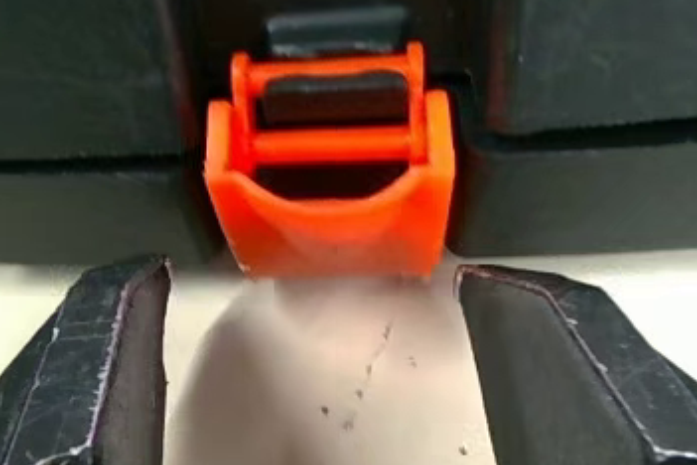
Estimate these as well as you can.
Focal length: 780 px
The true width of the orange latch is 2.6 centimeters.
